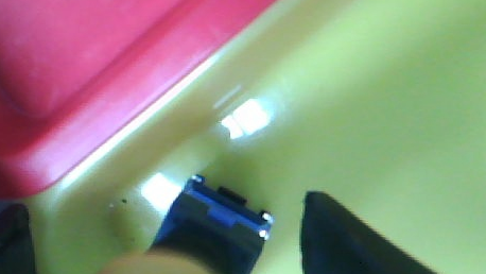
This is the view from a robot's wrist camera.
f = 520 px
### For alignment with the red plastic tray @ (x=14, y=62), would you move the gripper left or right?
Left.

